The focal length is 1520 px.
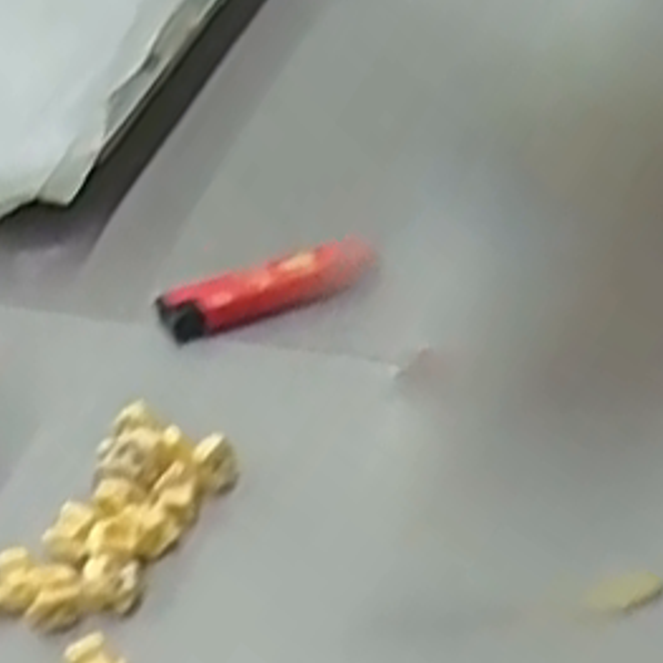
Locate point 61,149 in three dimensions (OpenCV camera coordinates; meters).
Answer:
(-0.098, -0.066, 0.550)

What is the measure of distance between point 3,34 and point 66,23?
32mm

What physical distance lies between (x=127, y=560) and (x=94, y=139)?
0.195 m

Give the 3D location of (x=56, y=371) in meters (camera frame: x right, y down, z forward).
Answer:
(-0.091, 0.013, 0.500)

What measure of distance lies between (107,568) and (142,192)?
7.40 inches

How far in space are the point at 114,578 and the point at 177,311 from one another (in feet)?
0.420

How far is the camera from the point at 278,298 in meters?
0.521

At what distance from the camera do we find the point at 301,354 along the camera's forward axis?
1.655 ft

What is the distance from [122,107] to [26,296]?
8.9 centimetres

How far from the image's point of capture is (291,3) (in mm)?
718

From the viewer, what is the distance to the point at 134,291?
20.73 inches

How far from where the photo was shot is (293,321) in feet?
1.709

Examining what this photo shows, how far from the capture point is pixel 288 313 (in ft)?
1.717

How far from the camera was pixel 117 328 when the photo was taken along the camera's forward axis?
0.518 m

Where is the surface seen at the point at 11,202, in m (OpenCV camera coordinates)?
(-0.113, -0.046, 0.534)

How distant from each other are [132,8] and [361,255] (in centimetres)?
18.5

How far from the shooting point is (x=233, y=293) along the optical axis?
517 mm

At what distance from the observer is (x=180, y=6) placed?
637mm
